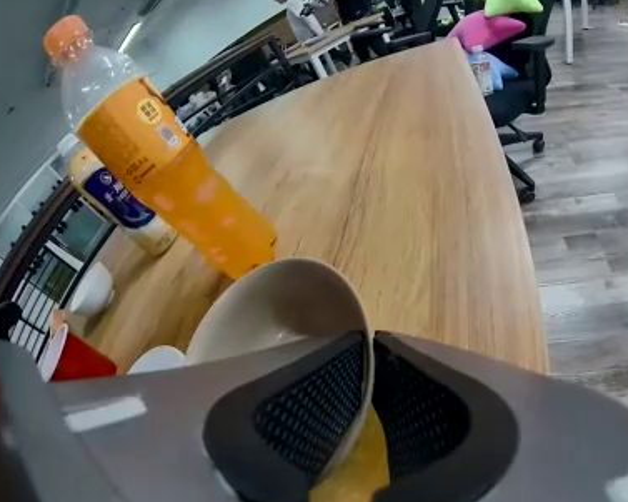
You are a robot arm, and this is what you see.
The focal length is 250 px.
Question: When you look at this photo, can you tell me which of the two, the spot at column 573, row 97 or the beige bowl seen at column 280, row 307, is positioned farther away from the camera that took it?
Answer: It would be the spot at column 573, row 97.

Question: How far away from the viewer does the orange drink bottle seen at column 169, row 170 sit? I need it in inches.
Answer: 6.4in, roughly.

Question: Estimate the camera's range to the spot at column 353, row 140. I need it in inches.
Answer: About 12.1in.

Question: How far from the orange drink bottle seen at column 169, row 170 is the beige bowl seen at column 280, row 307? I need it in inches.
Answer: They're about 4.6in apart.

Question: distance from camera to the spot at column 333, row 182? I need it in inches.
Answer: Close to 10.6in.

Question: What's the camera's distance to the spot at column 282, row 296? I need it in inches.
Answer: Maybe 5.8in.

